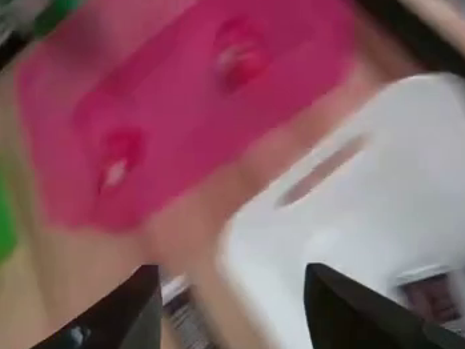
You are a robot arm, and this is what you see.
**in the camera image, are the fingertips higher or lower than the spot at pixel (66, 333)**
Higher.

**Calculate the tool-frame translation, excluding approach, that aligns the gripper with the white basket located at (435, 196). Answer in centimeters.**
12.5 centimeters right and 2.3 centimeters down.

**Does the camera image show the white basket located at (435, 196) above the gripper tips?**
Yes.

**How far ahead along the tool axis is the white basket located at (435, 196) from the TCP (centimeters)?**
14.3 centimeters.

